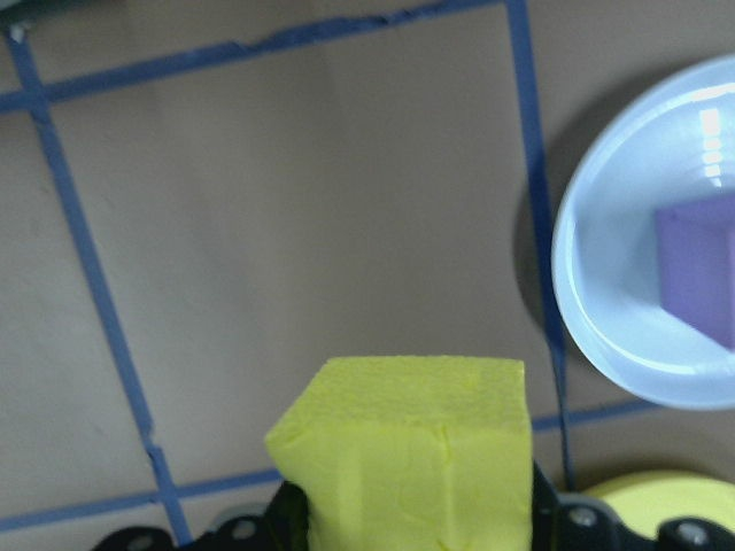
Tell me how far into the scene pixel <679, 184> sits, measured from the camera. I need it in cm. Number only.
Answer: 28
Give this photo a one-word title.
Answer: Grasp
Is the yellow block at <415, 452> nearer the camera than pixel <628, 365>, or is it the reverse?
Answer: yellow block at <415, 452>
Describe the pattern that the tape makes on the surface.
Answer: The strips of blue tape cross to form a grid of rectangles.
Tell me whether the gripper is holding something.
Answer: Yes, the gripper is holding a block.
